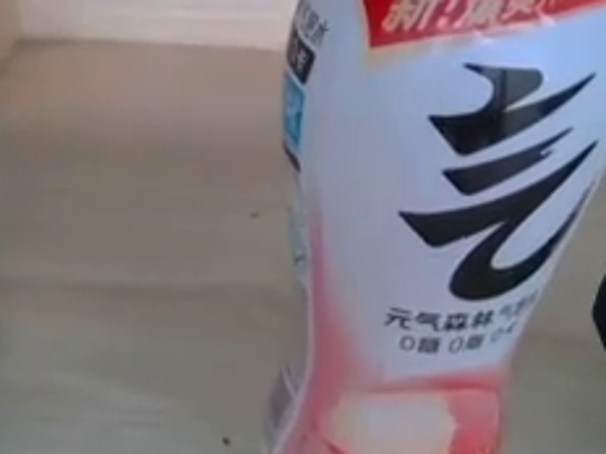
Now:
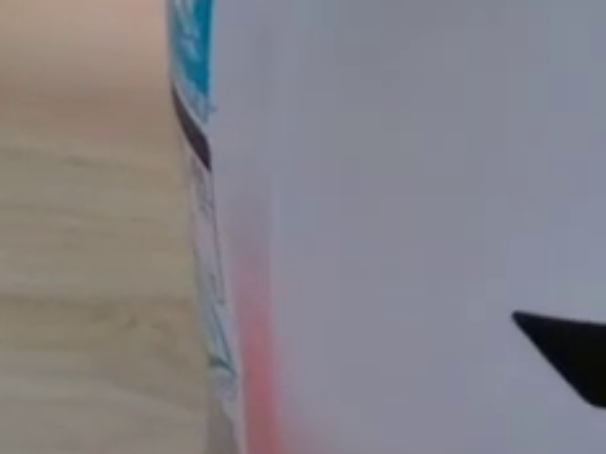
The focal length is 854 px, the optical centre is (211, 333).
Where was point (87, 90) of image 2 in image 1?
[165, 146]
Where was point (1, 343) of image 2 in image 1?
[131, 315]
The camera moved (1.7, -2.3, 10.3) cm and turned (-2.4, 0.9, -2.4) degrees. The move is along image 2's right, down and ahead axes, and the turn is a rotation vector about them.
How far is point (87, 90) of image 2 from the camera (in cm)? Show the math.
Match in image 1: (165, 146)
Lens distortion: small
Corrected for the turn = (165, 146) rotated by (2.4, -0.9, 2.4) degrees = (160, 106)
Disparity in x = 160 - 87 = 73 px
Pixels from centre = 160 - 211 = -51 px
Depth = (focal length * move right - pixels from centre * move ahead) / disparity = (854 * 1.7 - (-51) * 10.3) / 73 = (1451.8 - (-525.3)) / 73 = 1977.1 / 73 = 27.1 cm
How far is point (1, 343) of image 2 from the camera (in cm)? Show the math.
Match in image 1: (131, 315)
Lens distortion: small
Corrected for the turn = (131, 315) rotated by (2.4, -0.9, 2.4) degrees = (119, 275)
Disparity in x = 119 - 1 = 118 px
Pixels from centre = 119 - 211 = -92 px
Depth = (focal length * move right - pixels from centre * move ahead) / disparity = (854 * 1.7 - (-92) * 10.3) / 118 = (1451.8 - (-947.6)) / 118 = 2399.4 / 118 = 20.3 cm
